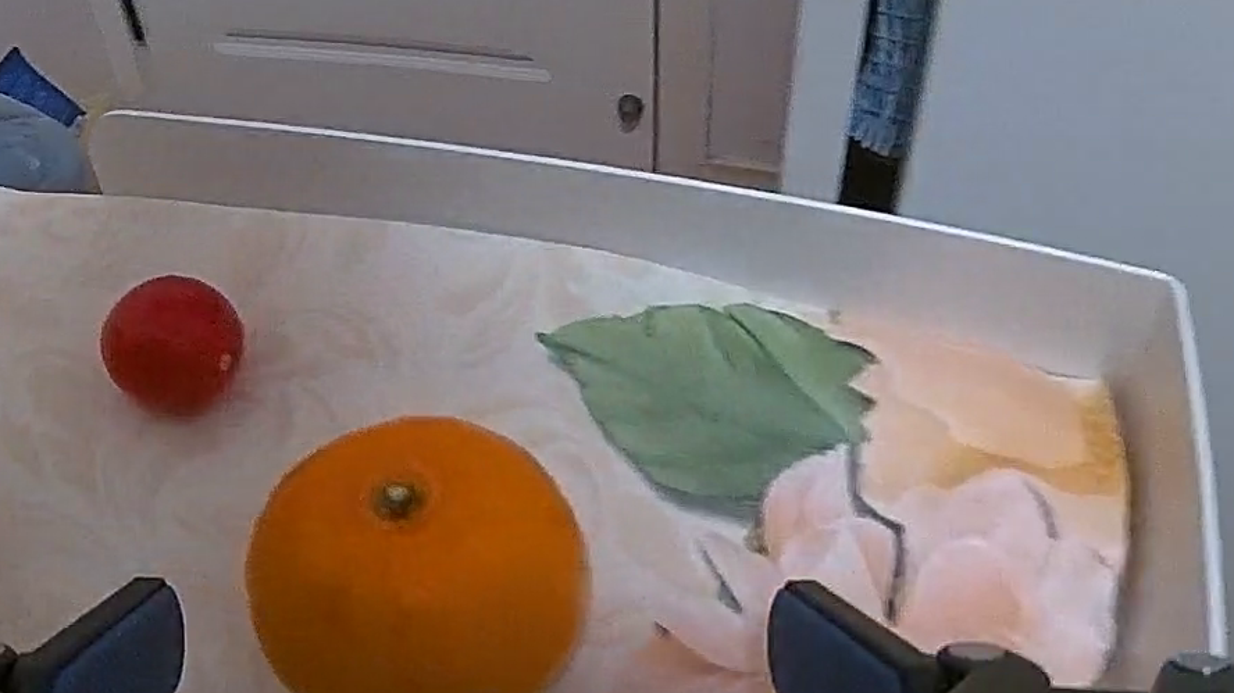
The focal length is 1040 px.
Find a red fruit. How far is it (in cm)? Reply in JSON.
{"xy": [173, 343], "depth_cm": 22.0}
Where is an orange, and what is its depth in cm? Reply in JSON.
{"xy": [420, 557], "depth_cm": 15.6}
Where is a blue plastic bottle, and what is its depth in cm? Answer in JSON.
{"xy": [3, 143], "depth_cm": 96.0}
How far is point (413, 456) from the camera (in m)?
0.167
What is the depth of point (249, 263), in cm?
25.5
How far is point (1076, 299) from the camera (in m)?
0.191
